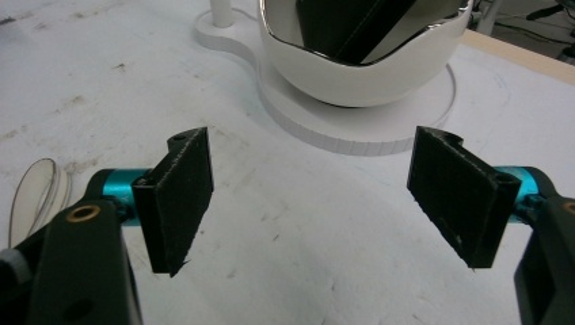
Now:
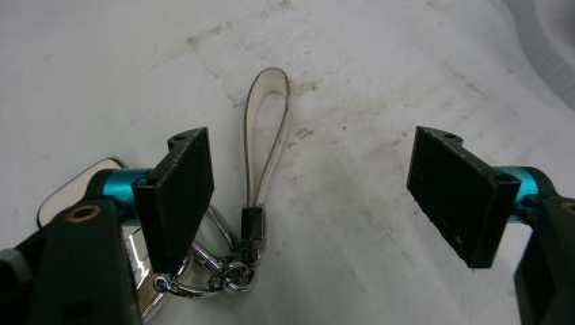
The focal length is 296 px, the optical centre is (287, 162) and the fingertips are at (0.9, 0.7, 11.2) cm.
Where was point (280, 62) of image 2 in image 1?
[67, 149]
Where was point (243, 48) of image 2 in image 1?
[35, 144]
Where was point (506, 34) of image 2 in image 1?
[249, 87]
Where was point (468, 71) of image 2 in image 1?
[218, 120]
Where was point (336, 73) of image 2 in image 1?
[115, 147]
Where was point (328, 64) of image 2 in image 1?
[109, 141]
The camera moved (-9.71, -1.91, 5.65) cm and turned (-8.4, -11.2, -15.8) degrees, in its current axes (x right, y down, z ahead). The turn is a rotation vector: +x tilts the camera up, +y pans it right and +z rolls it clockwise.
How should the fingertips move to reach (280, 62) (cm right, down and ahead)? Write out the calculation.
In image 1: (67, 149)
Lens distortion: small
Corrected for the turn = (67, 149) rotated by (8.4, 11.2, 15.8) degrees = (157, 62)
Parallax in x = 157 − 280 = -123 px
Pixels from centre = 157 − 287 = -130 px
Depth = (focal length × move right − pixels from centre × move ahead) / parallax = (296 × (-9.71) − (-130) × 5.65) / (-123) = (-2874.16 − (-734.5)) / (-123) = -2139.66 / (-123) = 17.4 cm
Right of the camera = (x − centre x) × depth / focal length = (280 − 287) × 17.4 / 296 = -0.4 cm
Down from the camera = (y − centre y) × depth / focal length = (62 − 162) × 17.4 / 296 = -5.9 cm
From the fingertips = (right, down, depth) − fingertips = (-0.4, -5.9, 17.4) − (0.9, 0.7, 11.2) = (-1.3, -6.6, 6.2) cm
Between the fingers? no
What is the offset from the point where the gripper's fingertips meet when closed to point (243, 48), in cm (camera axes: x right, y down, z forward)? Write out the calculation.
In image 1: (35, 144)
Lens distortion: small
Corrected for the turn = (35, 144) rotated by (8.4, 11.2, 15.8) degrees = (133, 51)
Parallax in x = 133 − 243 = -110 px
Pixels from centre = 133 − 287 = -154 px
Depth = (focal length × move right − pixels from centre × move ahead) / parallax = (296 × (-9.71) − (-154) × 5.65) / (-110) = (-2874.16 − (-870.1)) / (-110) = -2004.06 / (-110) = 18.2 cm
Right of the camera = (x − centre x) × depth / focal length = (243 − 287) × 18.2 / 296 = -2.7 cm
Down from the camera = (y − centre y) × depth / focal length = (48 − 162) × 18.2 / 296 = -7.0 cm
From the fingertips = (right, down, depth) − fingertips = (-2.7, -7.0, 18.2) − (0.9, 0.7, 11.2) = (-3.6, -7.7, 7.0) cm
Between the fingers? no
